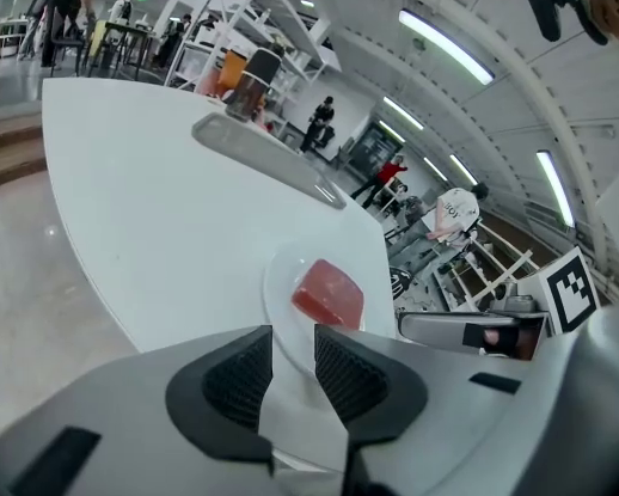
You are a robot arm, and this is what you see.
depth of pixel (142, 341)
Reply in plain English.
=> 69 mm.
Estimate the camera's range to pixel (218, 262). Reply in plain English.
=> Roughly 133 mm.
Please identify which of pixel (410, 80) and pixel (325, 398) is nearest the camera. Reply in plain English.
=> I'd say pixel (325, 398).
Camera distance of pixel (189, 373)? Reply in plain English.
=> 51 mm, roughly.
